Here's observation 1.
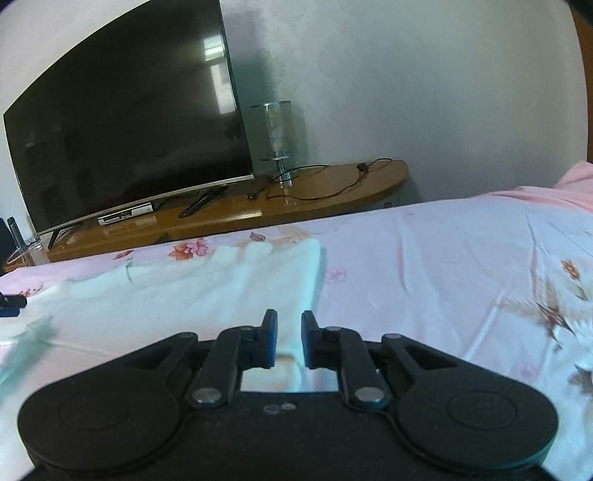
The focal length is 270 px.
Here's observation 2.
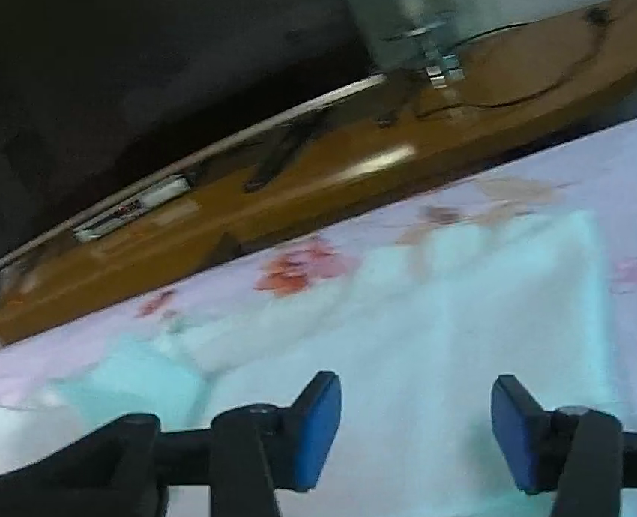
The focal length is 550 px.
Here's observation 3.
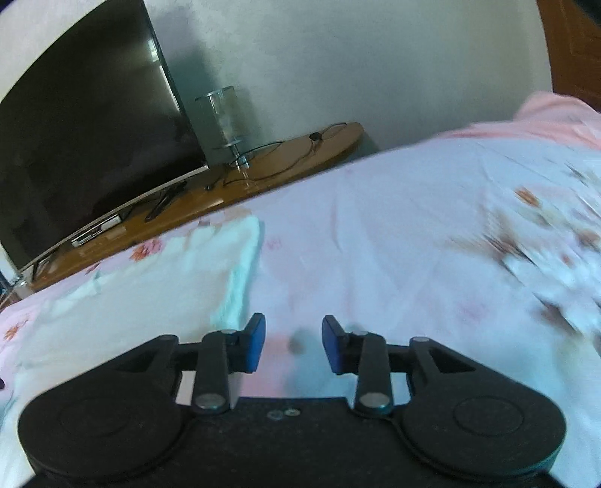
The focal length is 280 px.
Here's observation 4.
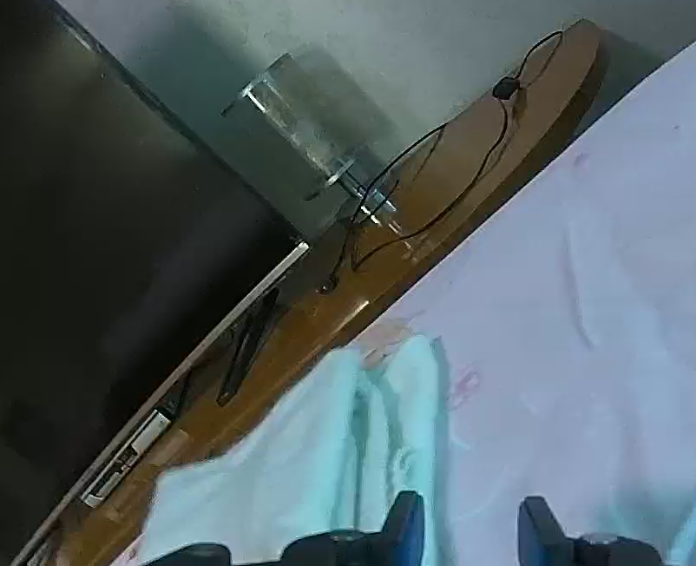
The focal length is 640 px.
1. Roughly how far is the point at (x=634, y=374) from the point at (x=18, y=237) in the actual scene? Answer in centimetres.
91.2 cm
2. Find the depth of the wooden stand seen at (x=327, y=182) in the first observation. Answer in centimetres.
82.5 cm
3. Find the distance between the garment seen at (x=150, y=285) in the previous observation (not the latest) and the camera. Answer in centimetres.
28.9 cm
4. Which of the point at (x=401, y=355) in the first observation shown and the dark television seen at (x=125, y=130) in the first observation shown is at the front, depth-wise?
The point at (x=401, y=355) in the first observation shown
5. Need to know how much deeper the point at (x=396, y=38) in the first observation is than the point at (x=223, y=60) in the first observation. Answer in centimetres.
11.1 cm
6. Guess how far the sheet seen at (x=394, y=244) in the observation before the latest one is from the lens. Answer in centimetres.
22.5 cm
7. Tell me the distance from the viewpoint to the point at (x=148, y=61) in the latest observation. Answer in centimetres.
103.3 cm
